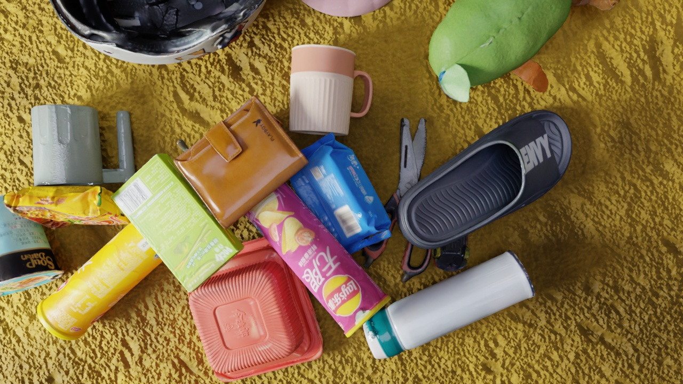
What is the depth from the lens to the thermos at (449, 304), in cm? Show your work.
Edges: (365, 340), (525, 270)
Real size parallel to the image plane ≈ 23.2 cm
Size in pixels = √((525 - 365)² + (340 - 270)²) = 175 px
Focal length ≈ 490 px
Distance from the camera = focal length × real size / size in pixels = 490 × 23.2 / 175 = 65.0 cm
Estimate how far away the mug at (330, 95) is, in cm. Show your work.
Edges: (324, 45), (324, 134)
Real size parallel to the image plane ≈ 11.8 cm
Size in pixels = 134 - 45 = 89 px
Distance from the camera = focal length × real size / size in pixels = 490 × 11.8 / 89 = 65.0 cm
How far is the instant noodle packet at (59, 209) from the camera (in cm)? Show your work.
Edges: (8, 208), (118, 206)
Real size parallel to the image plane ≈ 14.5 cm
Size in pixels = √((118 - 8)² + (208 - 206)²) = 110 px
Distance from the camera = focal length × real size / size in pixels = 490 × 14.5 / 110 = 64.6 cm
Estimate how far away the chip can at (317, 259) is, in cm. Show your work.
Edges: (260, 201), (368, 320)
Real size parallel to the image plane ≈ 20.2 cm
Size in pixels = √((368 - 260)² + (320 - 201)²) = 161 px
Distance from the camera = focal length × real size / size in pixels = 490 × 20.2 / 161 = 61.5 cm
